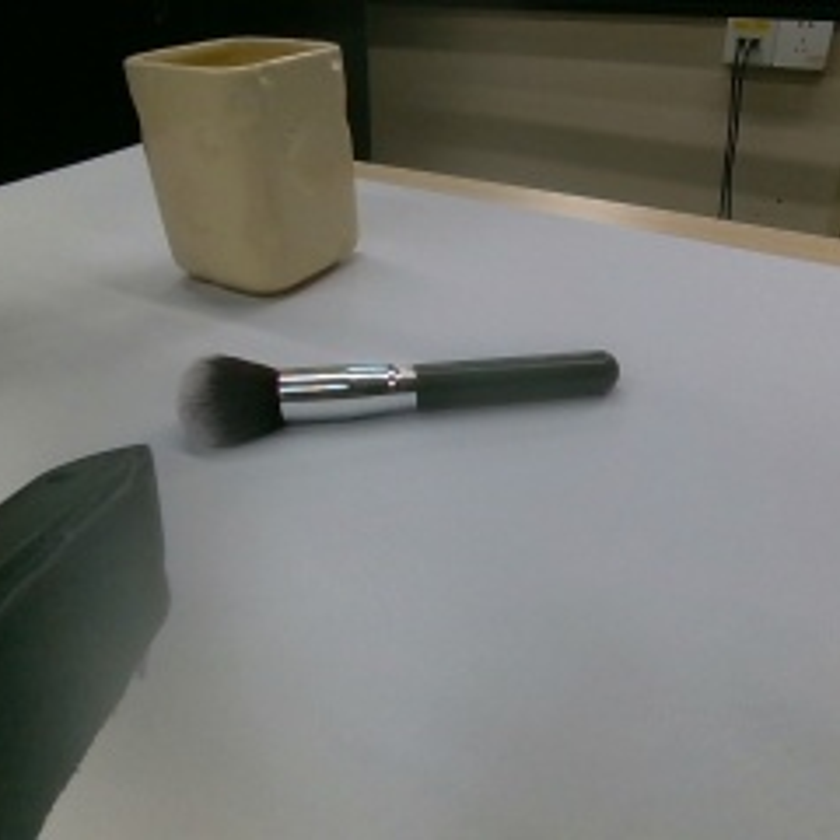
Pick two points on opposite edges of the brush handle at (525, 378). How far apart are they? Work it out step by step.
Actual span ≈ 7.7 cm
Edges: (419, 387), (618, 372)
Span in the image = sqrt((618 - 419)^2 + (387 - 372)^2) = 200 px
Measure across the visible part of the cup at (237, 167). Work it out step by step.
Actual span ≈ 9.7 cm
Edges: (153, 178), (351, 153)
Span in the image = sqrt((351 - 153)^2 + (178 - 153)^2) = 200 px
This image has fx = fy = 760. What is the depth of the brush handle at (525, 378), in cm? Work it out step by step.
Distance = focal length * actual span / span in the image = 760 * 7.7 / 200 = 29.3 cm
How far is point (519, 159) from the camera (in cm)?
163.1
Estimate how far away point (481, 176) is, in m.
1.695
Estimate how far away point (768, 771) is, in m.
0.169
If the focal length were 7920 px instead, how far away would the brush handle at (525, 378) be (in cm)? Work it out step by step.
Distance = focal length * actual span / span in the image = 7920 * 7.7 / 200 = 304.9 cm
